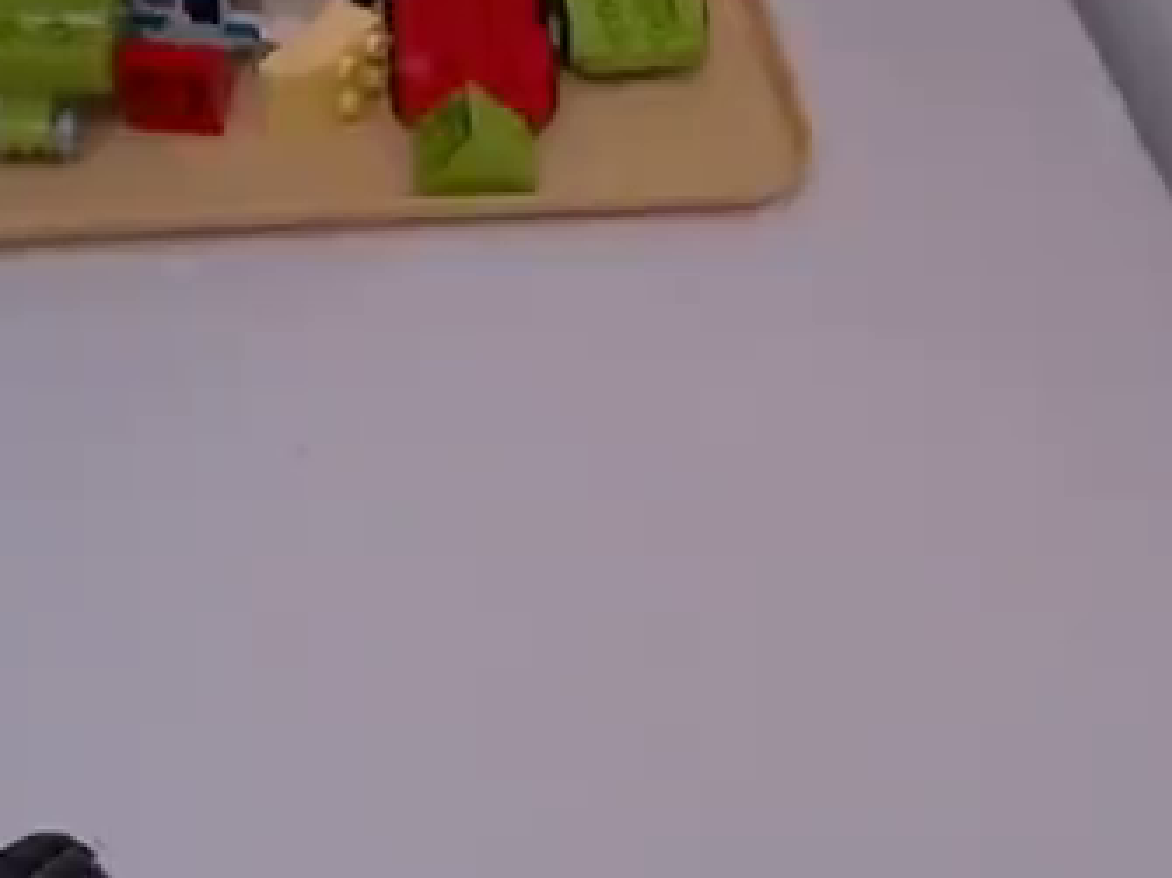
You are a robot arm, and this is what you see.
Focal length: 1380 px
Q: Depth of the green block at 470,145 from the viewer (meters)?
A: 0.484 m
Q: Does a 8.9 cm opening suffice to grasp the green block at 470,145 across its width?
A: yes
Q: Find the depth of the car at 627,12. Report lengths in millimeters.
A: 544 mm
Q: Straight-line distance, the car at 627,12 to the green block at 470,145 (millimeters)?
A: 101 mm
